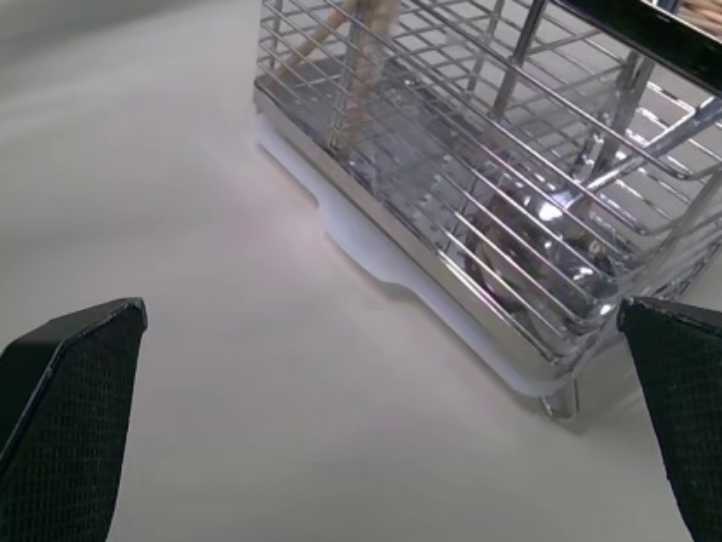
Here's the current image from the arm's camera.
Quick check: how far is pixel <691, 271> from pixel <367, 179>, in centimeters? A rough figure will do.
13

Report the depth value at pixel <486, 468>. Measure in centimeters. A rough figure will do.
25

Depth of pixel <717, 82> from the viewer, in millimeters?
161

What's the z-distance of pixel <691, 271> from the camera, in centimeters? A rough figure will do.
27

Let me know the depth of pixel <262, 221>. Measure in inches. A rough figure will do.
12

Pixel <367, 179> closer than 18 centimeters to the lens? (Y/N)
N

